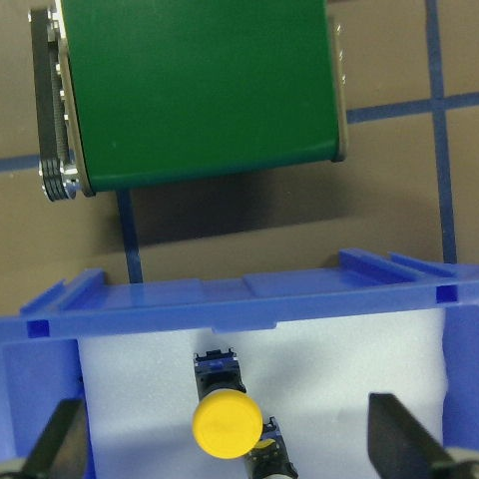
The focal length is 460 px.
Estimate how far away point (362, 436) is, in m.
0.336
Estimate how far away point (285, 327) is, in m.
0.327
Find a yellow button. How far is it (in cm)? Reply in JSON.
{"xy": [229, 419], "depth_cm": 25.5}
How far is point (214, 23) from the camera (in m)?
0.266
